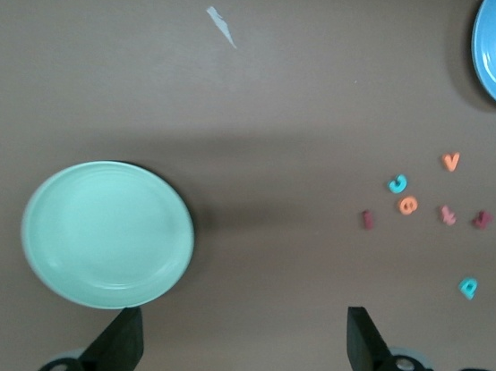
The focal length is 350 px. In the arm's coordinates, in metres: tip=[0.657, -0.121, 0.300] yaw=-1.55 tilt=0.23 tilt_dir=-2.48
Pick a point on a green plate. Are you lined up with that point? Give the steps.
Green plate: at (108, 228)
Spot straight below the gripper: (226, 169)
Error right in the image ~ -0.155 m
Error up in the image ~ -0.068 m
Image right, in the arm's axes = (cos(yaw), sin(yaw)) = (cos(-1.55), sin(-1.55)) = (0.021, -1.000)
Image up, in the arm's axes = (-sin(yaw), cos(yaw)) = (1.000, 0.021)
Move = error right * image right + error up * image up = -0.155 * (0.021, -1.000) + (-0.068) * (1.000, 0.021) = (-0.071, 0.154) m
Goal = tip + move = (0.657, -0.121) + (-0.071, 0.154) = (0.586, 0.033) m
Length of the move = sqrt((-0.071)**2 + 0.154**2) = 0.170 m
Lined up (within 0.02 m)? 0.170 >= 0.02, so no
